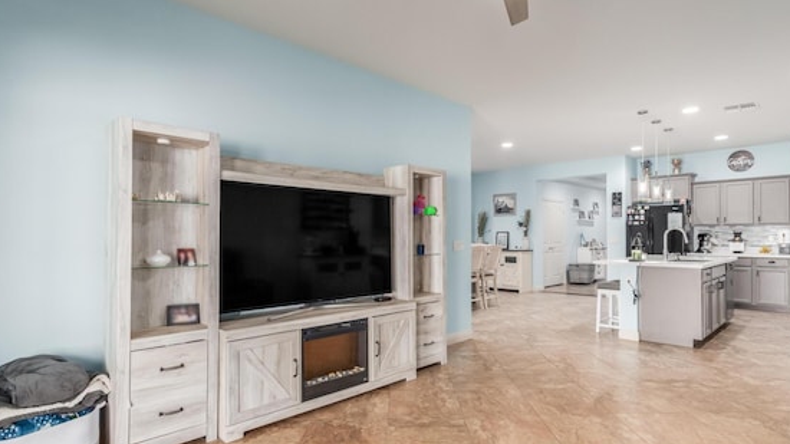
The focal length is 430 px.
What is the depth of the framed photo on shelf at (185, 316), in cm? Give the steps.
Edge pixels: (165, 315), (200, 313)
True size ≈ 21.4 cm
Size in the image = √((200 − 165)² + (315 − 313)²) = 35 px
Distance from the camera = focal length × true size ÷ size in the image = 430 × 21.4 ÷ 35 = 262.9 cm
